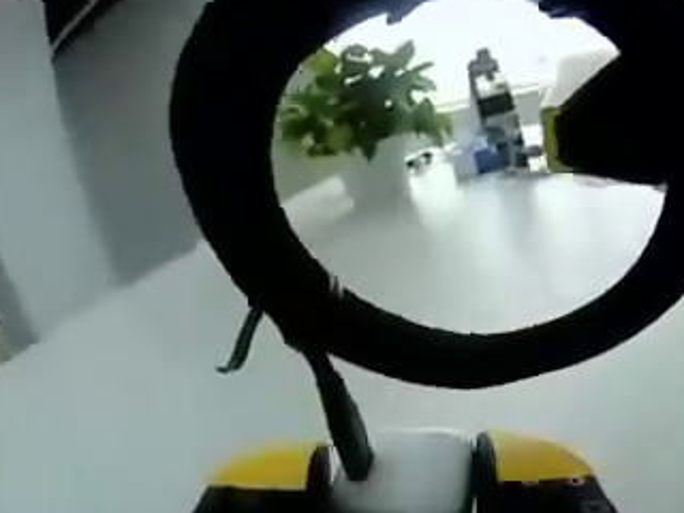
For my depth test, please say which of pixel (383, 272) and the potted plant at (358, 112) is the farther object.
potted plant at (358, 112)
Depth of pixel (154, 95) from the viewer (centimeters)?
282.2
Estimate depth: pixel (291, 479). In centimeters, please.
9.1
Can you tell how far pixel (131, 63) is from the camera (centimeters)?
282.3
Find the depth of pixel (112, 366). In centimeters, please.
50.3
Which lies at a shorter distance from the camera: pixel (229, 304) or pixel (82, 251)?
pixel (229, 304)
